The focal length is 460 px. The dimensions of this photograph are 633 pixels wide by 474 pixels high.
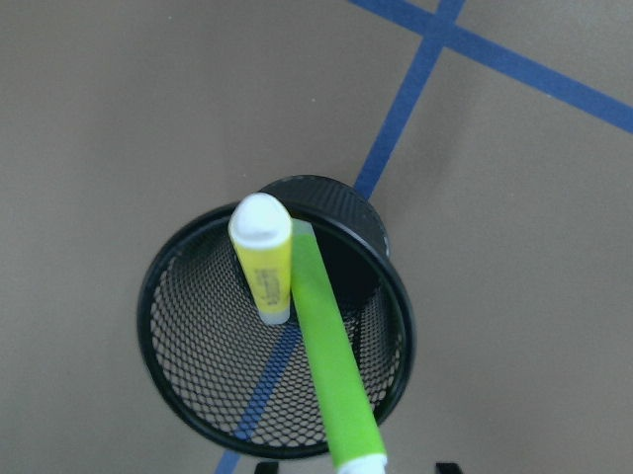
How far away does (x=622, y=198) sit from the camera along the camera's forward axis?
21.5 cm

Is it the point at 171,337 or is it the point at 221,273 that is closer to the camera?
the point at 171,337

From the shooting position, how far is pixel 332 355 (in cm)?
13.9

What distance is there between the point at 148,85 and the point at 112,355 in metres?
0.154

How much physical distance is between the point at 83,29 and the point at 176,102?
0.056m

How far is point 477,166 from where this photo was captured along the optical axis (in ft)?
0.716

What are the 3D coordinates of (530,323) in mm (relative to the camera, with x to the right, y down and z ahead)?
(110, 45, 235)

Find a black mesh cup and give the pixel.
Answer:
[178, 325]

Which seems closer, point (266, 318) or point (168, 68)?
point (266, 318)

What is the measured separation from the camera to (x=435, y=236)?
229mm

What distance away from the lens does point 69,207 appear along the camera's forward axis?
0.245m

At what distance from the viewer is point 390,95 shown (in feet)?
0.704

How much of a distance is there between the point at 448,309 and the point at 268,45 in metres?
0.159

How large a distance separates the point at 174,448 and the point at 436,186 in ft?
0.716

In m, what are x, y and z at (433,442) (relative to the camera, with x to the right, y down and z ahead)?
(0.066, 0.117, 0.257)

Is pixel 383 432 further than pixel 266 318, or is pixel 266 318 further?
pixel 383 432

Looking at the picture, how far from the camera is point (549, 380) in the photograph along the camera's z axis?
241 mm

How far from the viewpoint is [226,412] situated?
0.171m

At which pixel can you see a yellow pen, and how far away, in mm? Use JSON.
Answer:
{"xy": [263, 263], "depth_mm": 128}

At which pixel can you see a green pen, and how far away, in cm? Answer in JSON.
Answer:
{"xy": [331, 360], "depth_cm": 13.8}
